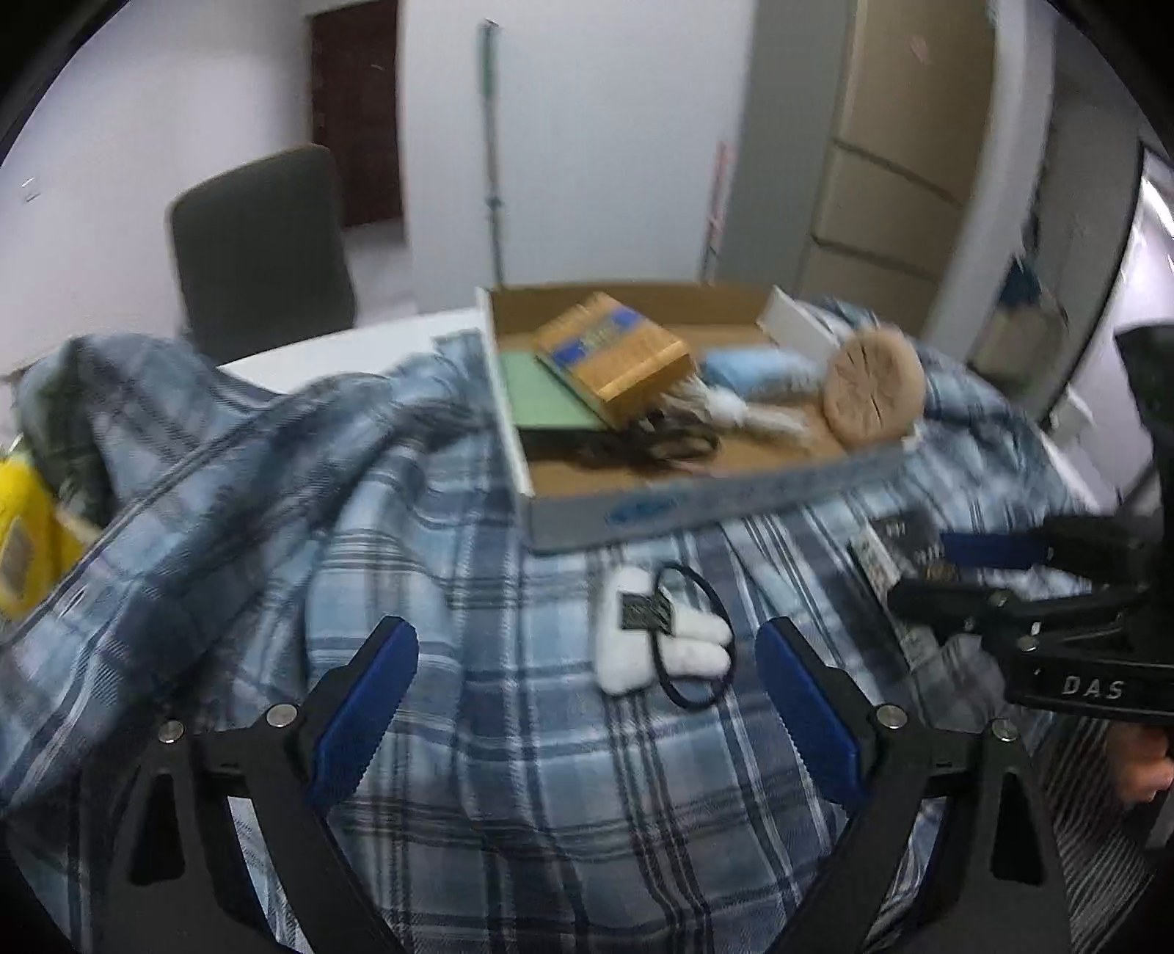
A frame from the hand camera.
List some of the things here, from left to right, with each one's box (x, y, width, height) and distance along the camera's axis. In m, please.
- gray office chair: [168, 146, 189, 217]; 0.593 m
- cardboard box: [478, 283, 438, 269]; 0.174 m
- green notebook: [499, 352, 108, 78]; 0.228 m
- brown small box: [534, 294, 161, 135]; 0.213 m
- white plush toy: [594, 566, 138, 130]; 0.145 m
- black hair tie: [646, 561, 91, 151]; 0.152 m

